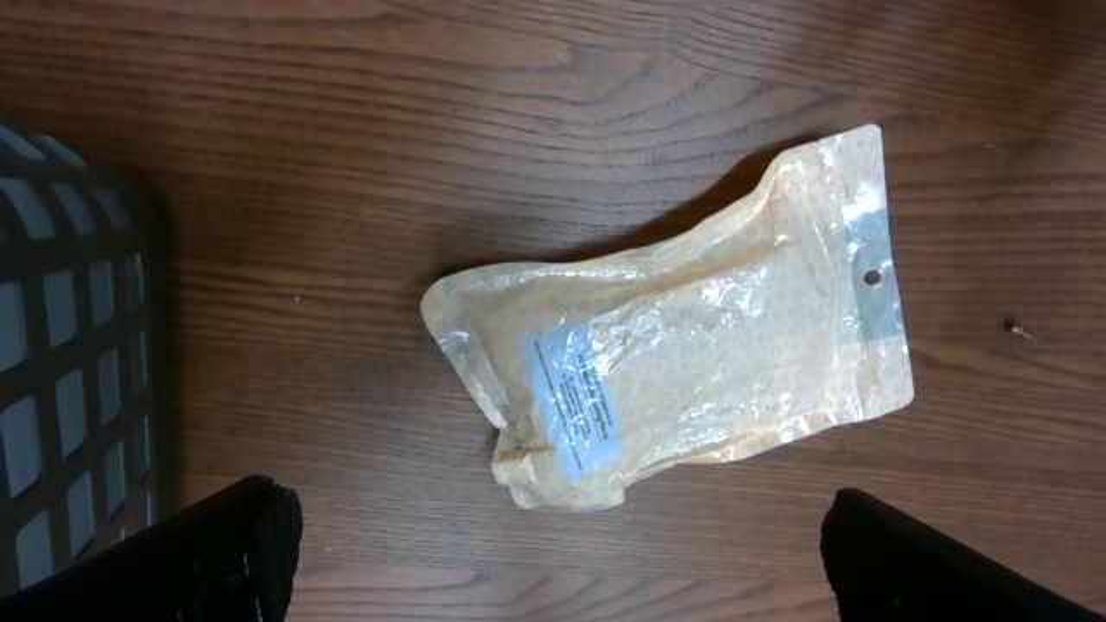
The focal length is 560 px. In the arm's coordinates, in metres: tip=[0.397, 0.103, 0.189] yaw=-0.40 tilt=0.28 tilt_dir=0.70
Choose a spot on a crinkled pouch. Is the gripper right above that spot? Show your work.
Crinkled pouch: at (693, 348)
Where the gripper would land: (506, 311)
Offset right in the image: about 0.089 m
Offset up in the image: about -0.020 m
Image right, in the arm's axes = (cos(yaw), sin(yaw)) = (cos(-0.40), sin(-0.40)) = (0.921, -0.389)
Image up, in the arm's axes = (-sin(yaw), cos(yaw)) = (0.389, 0.921)
Move = offset right * image right + offset up * image up = 0.089 * (0.921, -0.389) + (-0.020) * (0.389, 0.921) = (0.074, -0.053) m
Target = tip + move = (0.397, 0.103) + (0.074, -0.053) = (0.471, 0.050) m
Length of the move = sqrt(0.074^2 + (-0.053)^2) = 0.091 m
Lined up (within 0.02 m)? 0.091 >= 0.02, so no
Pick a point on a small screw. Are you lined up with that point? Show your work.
Small screw: at (1011, 327)
Where the gripper would land: (506, 311)
Offset right in the image: about 0.296 m
Offset up in the image: about -0.022 m
Image right, in the arm's axes = (cos(yaw), sin(yaw)) = (cos(-0.40), sin(-0.40)) = (0.921, -0.389)
Image up, in the arm's axes = (-sin(yaw), cos(yaw)) = (0.389, 0.921)
Move = offset right * image right + offset up * image up = 0.296 * (0.921, -0.389) + (-0.022) * (0.389, 0.921) = (0.264, -0.135) m
Target = tip + move = (0.397, 0.103) + (0.264, -0.135) = (0.661, -0.032) m
Length of the move = sqrt(0.264^2 + (-0.135)^2) = 0.297 m
Lined up (within 0.02 m)? 0.297 >= 0.02, so no
